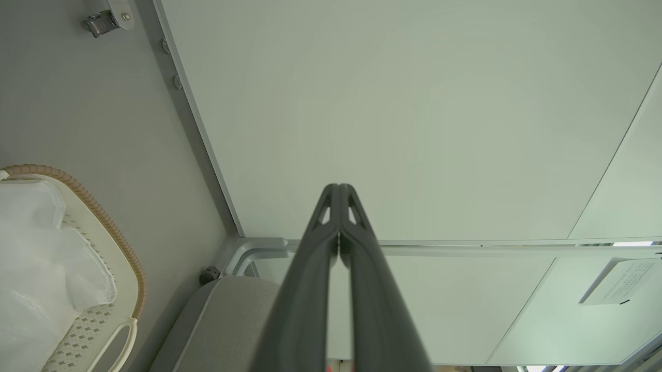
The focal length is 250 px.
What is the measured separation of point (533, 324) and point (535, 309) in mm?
126

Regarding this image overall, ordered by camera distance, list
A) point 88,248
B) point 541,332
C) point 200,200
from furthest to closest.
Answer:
1. point 541,332
2. point 200,200
3. point 88,248

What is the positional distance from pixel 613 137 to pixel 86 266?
1.121 metres

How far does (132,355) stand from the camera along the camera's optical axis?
527mm

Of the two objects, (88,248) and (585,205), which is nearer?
(88,248)

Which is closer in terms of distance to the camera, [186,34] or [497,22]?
[497,22]

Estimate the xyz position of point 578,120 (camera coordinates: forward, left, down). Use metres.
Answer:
(0.578, -0.587, -0.135)

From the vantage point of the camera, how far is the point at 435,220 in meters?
0.810

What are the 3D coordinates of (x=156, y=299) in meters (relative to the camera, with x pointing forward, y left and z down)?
(0.611, 0.436, 0.306)

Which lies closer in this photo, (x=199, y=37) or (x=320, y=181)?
(x=199, y=37)

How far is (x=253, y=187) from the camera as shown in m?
0.798

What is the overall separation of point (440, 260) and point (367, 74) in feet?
2.164

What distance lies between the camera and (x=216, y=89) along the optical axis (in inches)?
24.99

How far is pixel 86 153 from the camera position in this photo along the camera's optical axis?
452 mm

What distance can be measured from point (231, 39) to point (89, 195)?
42.9cm

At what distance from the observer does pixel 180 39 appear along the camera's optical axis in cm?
57.6

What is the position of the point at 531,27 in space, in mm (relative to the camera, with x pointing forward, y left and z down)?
(492, -403, -304)

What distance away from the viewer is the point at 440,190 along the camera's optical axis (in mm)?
740

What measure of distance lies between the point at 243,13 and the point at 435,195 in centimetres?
67.9

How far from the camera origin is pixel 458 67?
0.550 meters

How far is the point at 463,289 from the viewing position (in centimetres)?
93.5

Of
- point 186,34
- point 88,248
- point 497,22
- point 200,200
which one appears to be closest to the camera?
point 88,248

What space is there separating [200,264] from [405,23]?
0.868 meters
